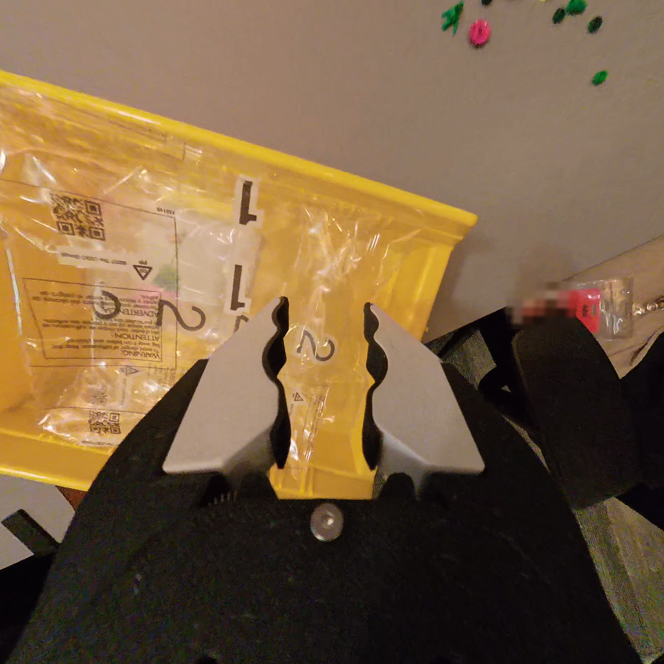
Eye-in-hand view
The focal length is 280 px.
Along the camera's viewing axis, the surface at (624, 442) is 12in out.
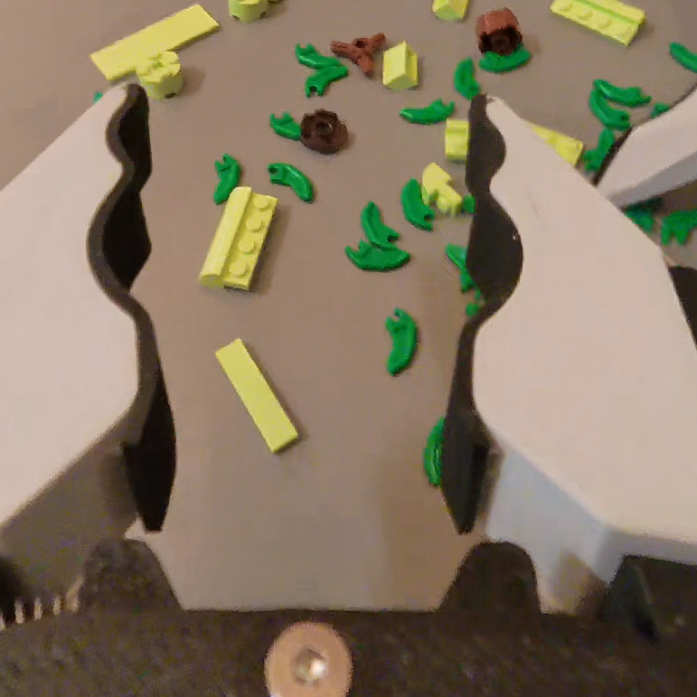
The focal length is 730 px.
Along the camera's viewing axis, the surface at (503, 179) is 4in out.
